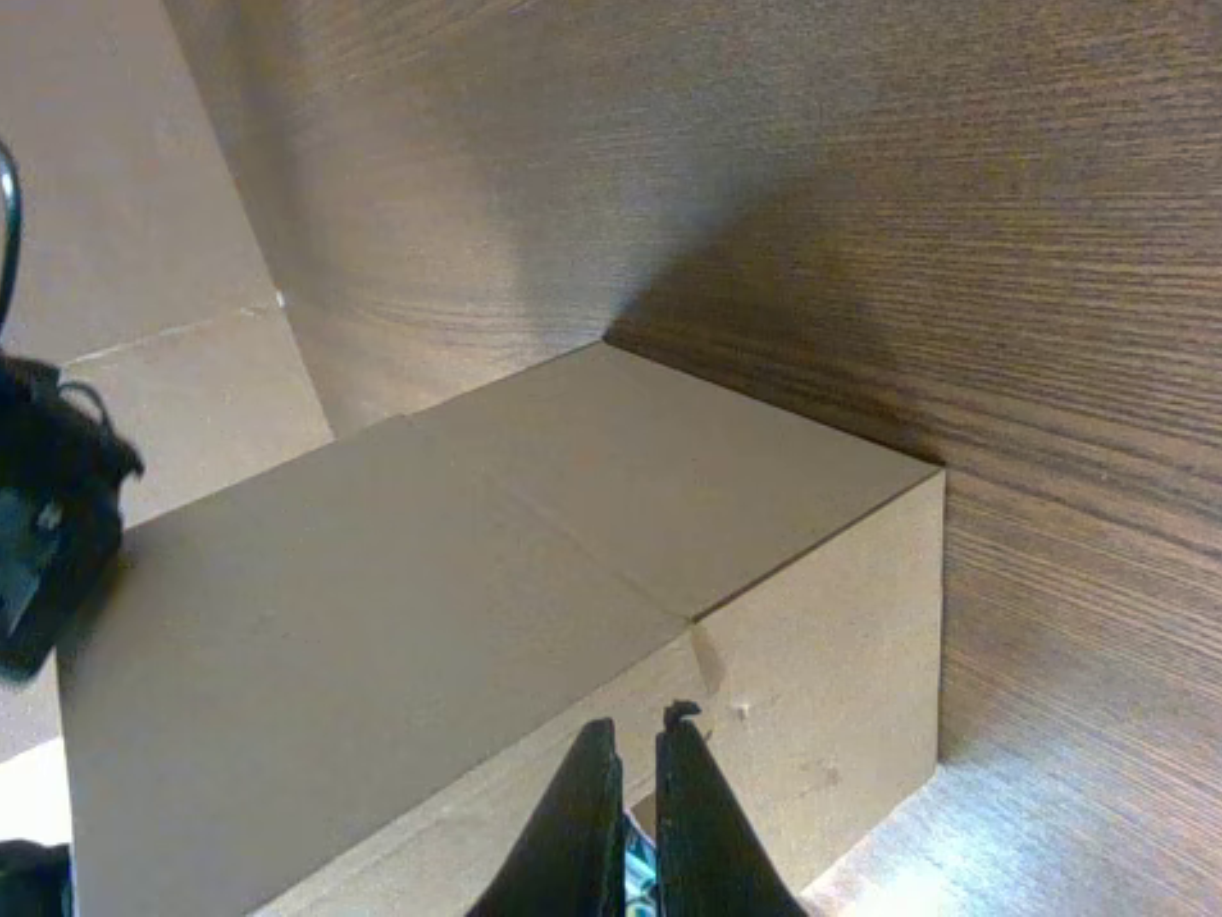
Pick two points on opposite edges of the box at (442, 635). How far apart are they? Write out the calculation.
Actual size ≈ 26.0 cm
Endpoints: (61, 666), (939, 596)
Size in the image = √((939 - 61)² + (666 - 596)²) = 881 px
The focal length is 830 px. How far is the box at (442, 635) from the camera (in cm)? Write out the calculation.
Depth = focal length × actual size / size in the image = 830 × 26.0 / 881 = 24.5 cm
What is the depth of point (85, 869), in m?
0.165
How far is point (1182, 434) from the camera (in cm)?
18.8
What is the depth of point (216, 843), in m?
0.166
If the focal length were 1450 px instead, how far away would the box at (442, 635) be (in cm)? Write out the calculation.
Depth = focal length × actual size / size in the image = 1450 × 26.0 / 881 = 42.8 cm
